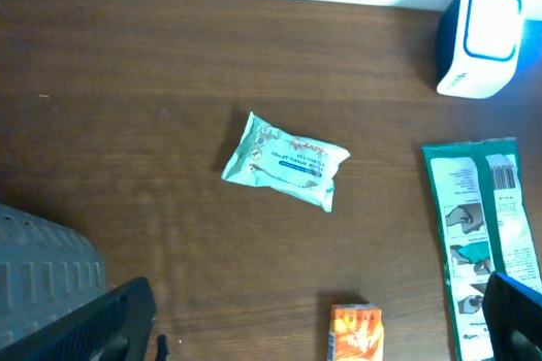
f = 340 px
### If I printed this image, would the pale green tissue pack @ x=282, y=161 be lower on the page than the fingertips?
Nope.

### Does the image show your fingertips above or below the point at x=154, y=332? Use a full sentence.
The fingertips appear above the point at x=154, y=332 in the image.

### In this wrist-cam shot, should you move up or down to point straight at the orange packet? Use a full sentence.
In the camera picture, the jaws need to travel toward the orange packet by going down.

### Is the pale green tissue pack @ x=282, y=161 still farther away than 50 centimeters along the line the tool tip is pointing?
Nope

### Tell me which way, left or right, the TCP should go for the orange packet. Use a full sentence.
Compared with the jaws, the orange packet is off to the right.

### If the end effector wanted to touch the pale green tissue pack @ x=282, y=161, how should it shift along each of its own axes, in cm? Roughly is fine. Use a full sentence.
The TCP reaches the pale green tissue pack @ x=282, y=161 after a tool-frame translation of 4 centimeters to the left, 8 centimeters down and 27 centimeters forward.

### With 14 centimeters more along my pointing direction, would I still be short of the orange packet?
Yep

